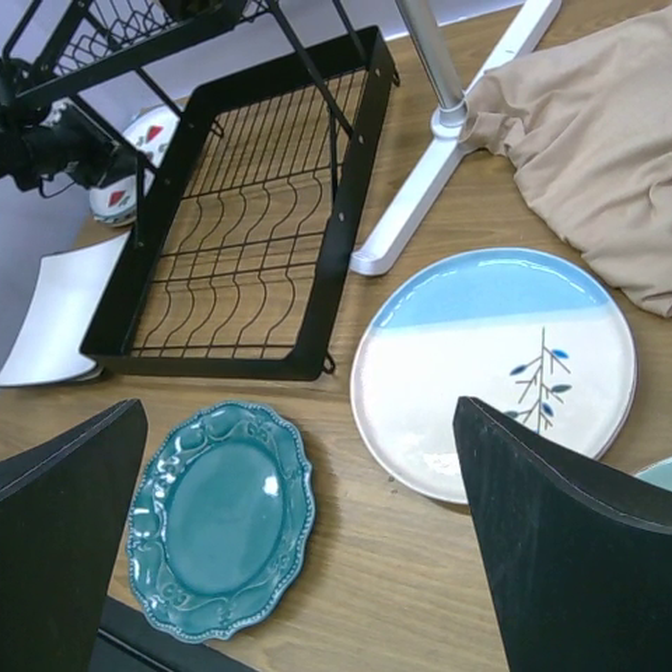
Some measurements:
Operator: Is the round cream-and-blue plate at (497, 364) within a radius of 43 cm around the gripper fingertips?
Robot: yes
